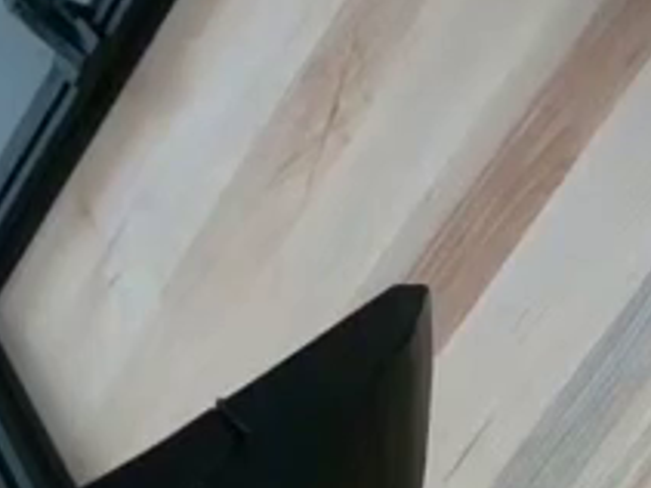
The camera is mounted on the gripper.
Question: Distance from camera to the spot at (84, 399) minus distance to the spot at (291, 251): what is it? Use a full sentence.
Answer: Relative to the spot at (291, 251), the spot at (84, 399) is further back by 75 mm.

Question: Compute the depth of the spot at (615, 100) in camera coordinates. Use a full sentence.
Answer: The distance between the lens and the spot at (615, 100) is 308 mm.

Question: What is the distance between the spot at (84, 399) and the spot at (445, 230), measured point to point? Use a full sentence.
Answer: The estimated distance from the spot at (445, 230) to the spot at (84, 399) is 204 mm.

